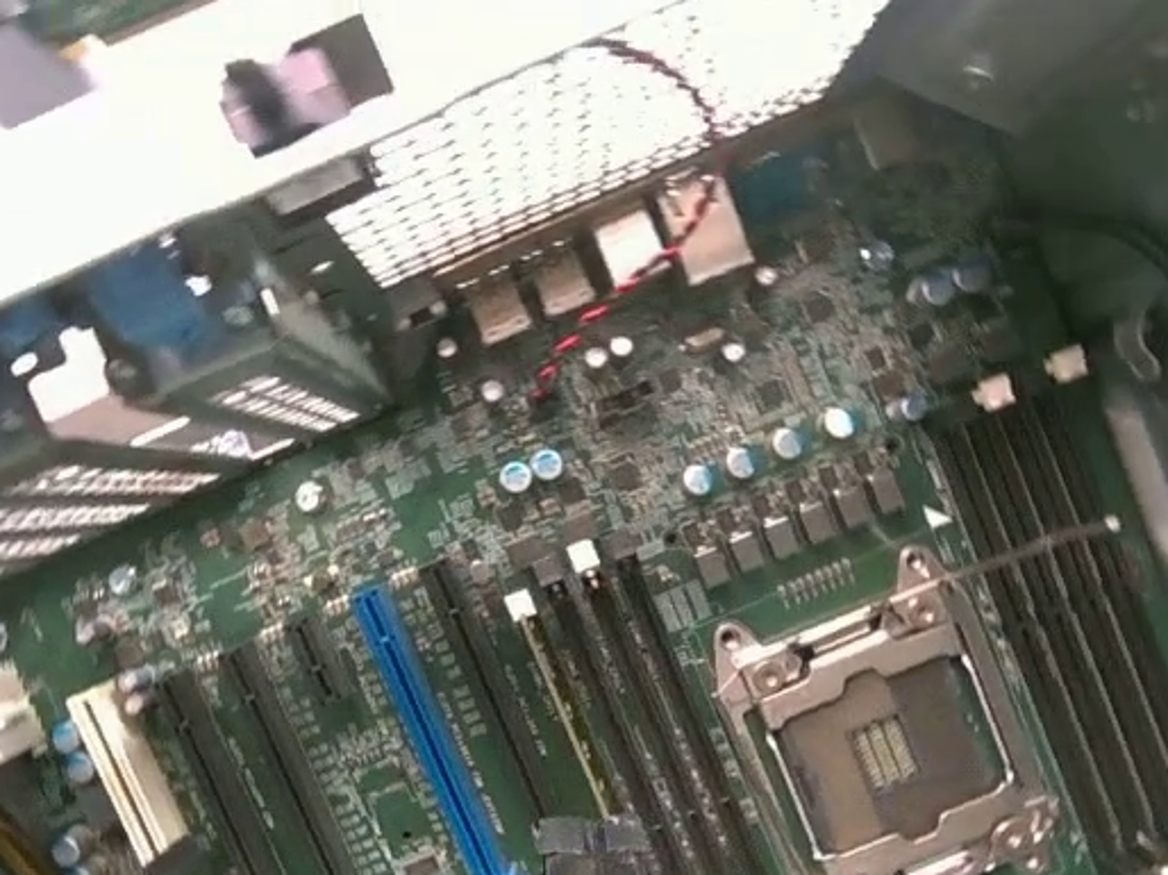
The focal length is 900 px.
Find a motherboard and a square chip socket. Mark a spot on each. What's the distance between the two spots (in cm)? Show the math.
Motherboard: at (769, 573), depth ≈ 25.2 cm
Square chip socket: at (880, 744), depth ≈ 25.4 cm
Offset across the image ≈ 5.9 cm
Depth offset = 25.4 - 25.2 = 0.2 cm
Straight-line distance = √(offset across the image² + depth offset²) = √(5.9² + 0.2²) = 5.9 cm
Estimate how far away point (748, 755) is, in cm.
25.3
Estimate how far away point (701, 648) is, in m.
0.253
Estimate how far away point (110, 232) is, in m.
0.099
